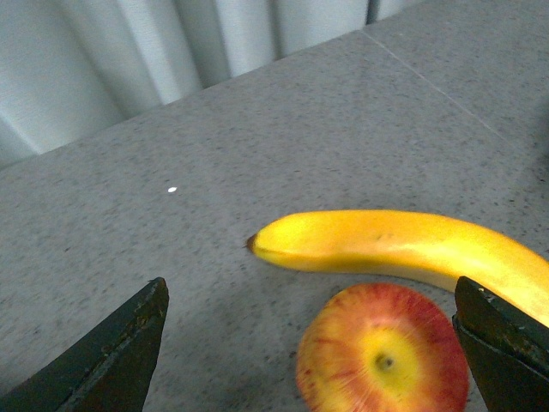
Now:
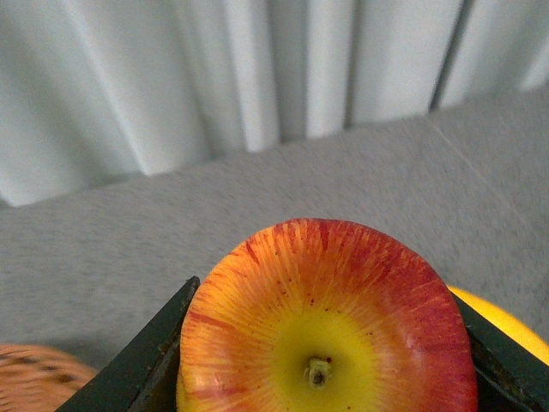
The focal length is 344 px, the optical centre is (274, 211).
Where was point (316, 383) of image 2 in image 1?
moved
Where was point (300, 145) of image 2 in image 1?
[225, 86]
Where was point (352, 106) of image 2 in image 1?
[279, 30]
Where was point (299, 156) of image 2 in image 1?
[226, 99]
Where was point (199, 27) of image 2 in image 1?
out of view
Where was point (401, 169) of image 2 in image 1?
[346, 93]
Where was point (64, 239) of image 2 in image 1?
out of view
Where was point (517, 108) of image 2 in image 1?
[461, 7]
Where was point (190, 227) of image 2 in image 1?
[101, 205]
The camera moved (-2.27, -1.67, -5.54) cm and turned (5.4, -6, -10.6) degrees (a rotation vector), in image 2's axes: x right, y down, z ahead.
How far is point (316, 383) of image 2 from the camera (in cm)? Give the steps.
Match in image 1: it moved, so can't triangulate
Depth: about 6.6 cm
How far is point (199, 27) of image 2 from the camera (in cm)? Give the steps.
Match in image 1: out of view, so can't triangulate
Depth: about 30.6 cm
